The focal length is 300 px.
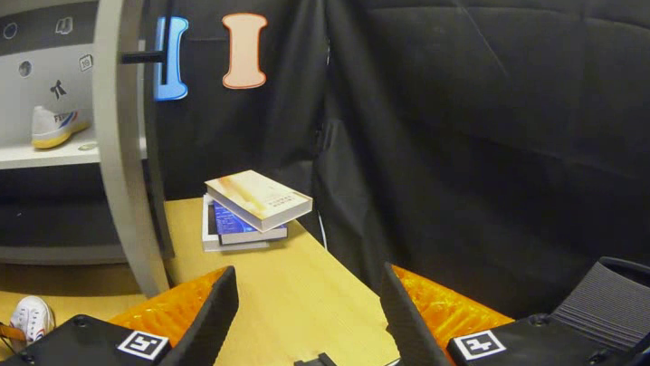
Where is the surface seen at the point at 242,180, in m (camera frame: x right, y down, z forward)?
(-0.234, -0.004, 0.793)

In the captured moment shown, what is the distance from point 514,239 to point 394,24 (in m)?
0.743

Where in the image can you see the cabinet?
(2,158)

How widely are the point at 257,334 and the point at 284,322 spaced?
0.192 feet

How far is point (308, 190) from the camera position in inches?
44.65

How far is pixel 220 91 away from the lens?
832 millimetres

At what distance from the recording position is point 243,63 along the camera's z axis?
84.3cm

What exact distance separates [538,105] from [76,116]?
955mm

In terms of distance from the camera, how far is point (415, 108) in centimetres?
75.0

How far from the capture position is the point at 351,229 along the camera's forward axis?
1.060m

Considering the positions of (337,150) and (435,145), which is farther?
(337,150)

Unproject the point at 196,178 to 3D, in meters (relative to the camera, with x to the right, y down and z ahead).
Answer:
(-0.422, -0.007, 0.888)

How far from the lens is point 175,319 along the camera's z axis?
0.090 metres

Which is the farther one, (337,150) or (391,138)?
(337,150)

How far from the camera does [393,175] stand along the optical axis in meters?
0.867

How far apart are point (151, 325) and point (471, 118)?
731mm

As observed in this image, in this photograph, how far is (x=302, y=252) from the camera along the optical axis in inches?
26.81
